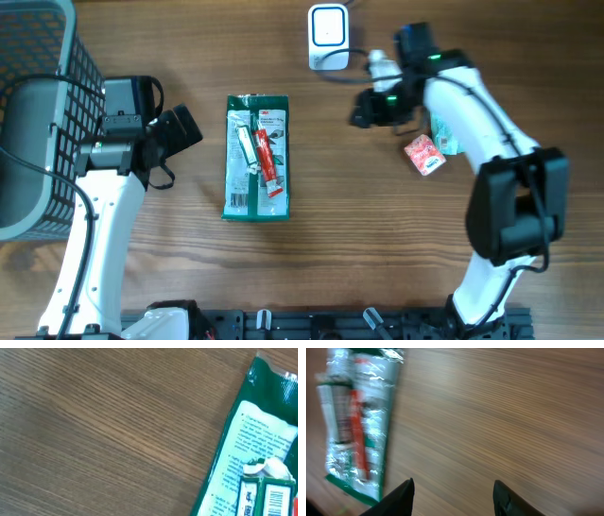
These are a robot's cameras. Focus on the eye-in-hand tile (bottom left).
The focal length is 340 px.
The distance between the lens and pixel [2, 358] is 25.6 cm.
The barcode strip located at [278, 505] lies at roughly 25.0 cm from the camera.
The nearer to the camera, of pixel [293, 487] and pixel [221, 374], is pixel [293, 487].
